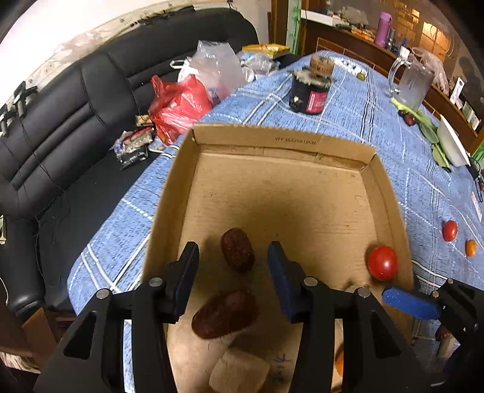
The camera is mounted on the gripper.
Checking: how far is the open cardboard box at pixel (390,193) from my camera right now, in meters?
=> 0.137 meters
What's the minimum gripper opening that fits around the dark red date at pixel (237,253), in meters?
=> 0.022 meters
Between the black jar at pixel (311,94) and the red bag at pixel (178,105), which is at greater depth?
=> the red bag
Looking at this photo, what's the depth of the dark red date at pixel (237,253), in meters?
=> 0.124 meters
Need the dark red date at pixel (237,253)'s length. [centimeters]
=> 3.3 centimeters
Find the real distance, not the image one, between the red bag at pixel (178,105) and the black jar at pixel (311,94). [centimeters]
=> 46.1 centimeters
